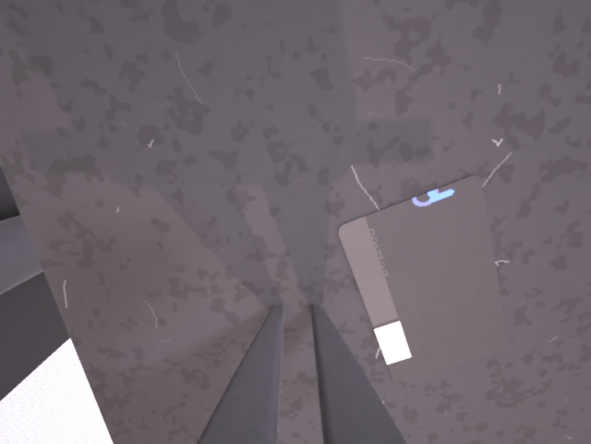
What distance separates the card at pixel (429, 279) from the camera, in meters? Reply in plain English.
The range from the camera to the card at pixel (429, 279) is 0.103 m.
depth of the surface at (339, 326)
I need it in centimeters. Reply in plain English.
The depth of the surface at (339, 326) is 11.1 cm.
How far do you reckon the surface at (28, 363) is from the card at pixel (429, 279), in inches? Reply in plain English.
The estimated distance from the card at pixel (429, 279) to the surface at (28, 363) is 24.8 in.
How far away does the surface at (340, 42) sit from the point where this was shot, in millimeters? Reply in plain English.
Along the camera's viewing axis, the surface at (340, 42) is 77 mm out.
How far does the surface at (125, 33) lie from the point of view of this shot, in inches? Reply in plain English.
Looking through the camera, the surface at (125, 33) is about 3.0 in away.
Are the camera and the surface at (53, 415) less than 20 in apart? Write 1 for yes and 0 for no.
0
